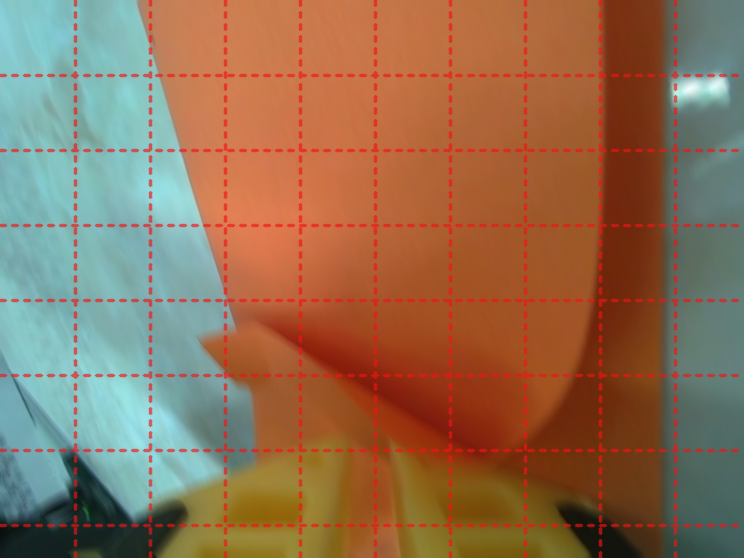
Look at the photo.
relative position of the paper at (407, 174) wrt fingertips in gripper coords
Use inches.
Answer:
0.2 inches right, 2.3 inches up, 0.2 inches back
